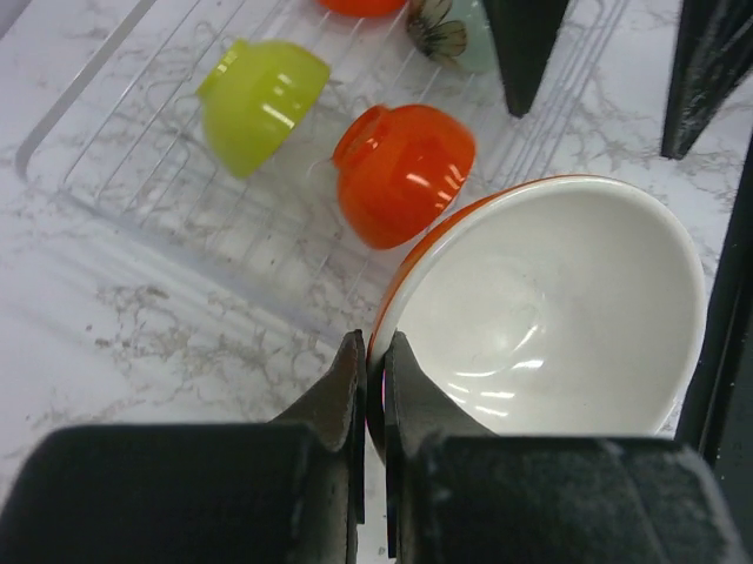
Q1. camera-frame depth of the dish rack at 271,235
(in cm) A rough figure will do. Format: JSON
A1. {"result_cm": 40}

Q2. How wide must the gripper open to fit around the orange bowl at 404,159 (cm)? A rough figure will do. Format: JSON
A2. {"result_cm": 10}

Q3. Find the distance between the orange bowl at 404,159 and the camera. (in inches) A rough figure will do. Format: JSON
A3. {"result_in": 12}

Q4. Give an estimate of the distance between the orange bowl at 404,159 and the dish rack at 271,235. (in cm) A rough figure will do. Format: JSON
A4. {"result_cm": 16}

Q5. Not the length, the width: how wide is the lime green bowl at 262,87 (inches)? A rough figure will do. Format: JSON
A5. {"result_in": 4}

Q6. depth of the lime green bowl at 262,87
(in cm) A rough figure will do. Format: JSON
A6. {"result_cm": 31}

